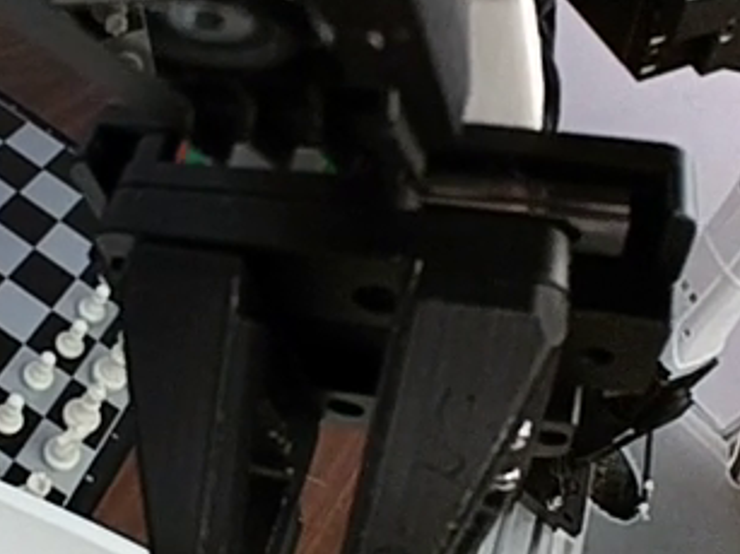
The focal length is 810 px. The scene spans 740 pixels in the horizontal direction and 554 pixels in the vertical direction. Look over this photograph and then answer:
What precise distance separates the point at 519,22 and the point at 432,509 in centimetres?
6.4

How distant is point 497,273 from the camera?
0.107 metres

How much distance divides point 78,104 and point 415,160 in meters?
0.554

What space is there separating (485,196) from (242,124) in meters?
0.047

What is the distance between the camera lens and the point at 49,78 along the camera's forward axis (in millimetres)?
574

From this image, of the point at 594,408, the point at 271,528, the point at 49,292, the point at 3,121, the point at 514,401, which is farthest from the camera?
the point at 594,408

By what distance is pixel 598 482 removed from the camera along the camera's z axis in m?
0.653

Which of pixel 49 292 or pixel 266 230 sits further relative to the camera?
pixel 49 292

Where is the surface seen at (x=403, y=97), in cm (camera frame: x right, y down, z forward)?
(0.3, -1.5, 6.8)

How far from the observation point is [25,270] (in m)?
0.429

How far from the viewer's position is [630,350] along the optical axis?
130 mm

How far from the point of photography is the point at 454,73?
69 mm

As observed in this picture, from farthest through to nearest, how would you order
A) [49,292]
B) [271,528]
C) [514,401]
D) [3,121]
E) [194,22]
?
1. [3,121]
2. [49,292]
3. [271,528]
4. [514,401]
5. [194,22]

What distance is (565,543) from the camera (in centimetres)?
58.1

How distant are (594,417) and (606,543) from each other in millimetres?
103

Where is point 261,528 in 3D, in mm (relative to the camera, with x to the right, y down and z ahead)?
(-18, 45, 138)

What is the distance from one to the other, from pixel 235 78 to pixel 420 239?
0.047 m

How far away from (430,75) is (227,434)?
0.063 meters

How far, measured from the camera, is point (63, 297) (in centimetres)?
43.6

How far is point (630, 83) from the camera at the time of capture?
0.729 metres

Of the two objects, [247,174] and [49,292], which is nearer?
[247,174]

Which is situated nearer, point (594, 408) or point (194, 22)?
point (194, 22)

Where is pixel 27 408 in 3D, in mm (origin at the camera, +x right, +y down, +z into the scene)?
(-170, 67, 377)
